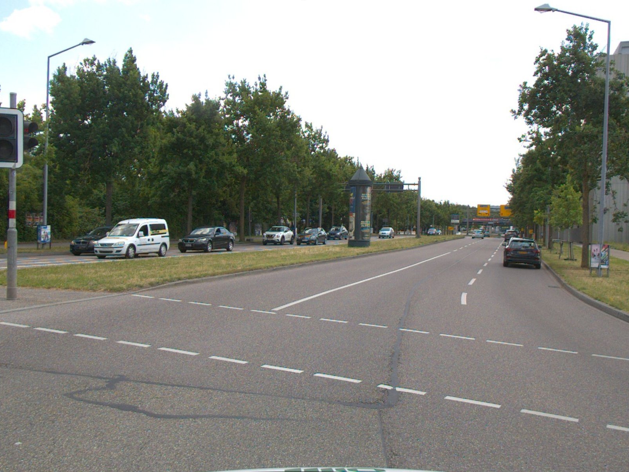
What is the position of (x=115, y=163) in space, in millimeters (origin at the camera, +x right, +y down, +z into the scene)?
(-11138, -3858, 35228)

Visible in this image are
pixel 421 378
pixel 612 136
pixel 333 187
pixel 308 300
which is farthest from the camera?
pixel 333 187

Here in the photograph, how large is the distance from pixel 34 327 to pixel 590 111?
28068mm

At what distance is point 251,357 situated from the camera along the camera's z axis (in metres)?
7.40

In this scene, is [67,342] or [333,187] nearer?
[67,342]

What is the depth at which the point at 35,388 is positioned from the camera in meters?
5.54

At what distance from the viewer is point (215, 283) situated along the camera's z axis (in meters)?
15.2

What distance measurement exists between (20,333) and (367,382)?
180 inches

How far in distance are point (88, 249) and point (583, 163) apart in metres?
23.1

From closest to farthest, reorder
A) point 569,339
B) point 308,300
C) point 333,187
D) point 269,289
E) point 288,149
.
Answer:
point 569,339 < point 308,300 < point 269,289 < point 288,149 < point 333,187

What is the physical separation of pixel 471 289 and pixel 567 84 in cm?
1478

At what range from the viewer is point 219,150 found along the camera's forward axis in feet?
159

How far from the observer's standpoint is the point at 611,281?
69.2ft

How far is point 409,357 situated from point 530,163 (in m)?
53.3

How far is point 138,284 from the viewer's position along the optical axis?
44.3 feet

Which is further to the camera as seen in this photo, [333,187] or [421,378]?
[333,187]

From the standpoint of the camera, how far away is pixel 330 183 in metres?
74.4

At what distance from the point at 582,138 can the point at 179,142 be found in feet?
90.9

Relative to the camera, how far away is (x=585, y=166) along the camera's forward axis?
29.7 m

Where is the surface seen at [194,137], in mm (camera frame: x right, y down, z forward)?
(-8606, -6687, 45247)

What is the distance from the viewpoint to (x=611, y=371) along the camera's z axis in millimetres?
7716

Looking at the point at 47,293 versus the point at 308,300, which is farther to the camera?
the point at 308,300

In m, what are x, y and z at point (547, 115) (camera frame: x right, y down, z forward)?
(11.34, -5.59, 31.21)
